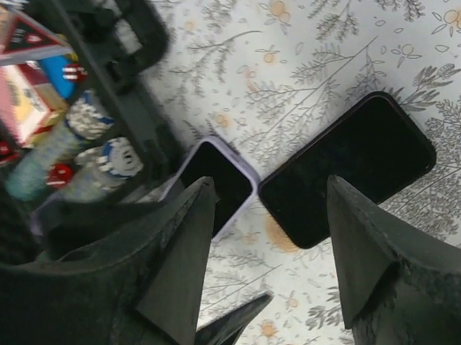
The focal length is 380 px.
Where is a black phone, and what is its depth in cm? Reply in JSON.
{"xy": [373, 149], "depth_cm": 30.4}
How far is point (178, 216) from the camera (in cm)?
10.1
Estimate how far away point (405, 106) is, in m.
0.297
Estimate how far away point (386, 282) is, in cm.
7.3
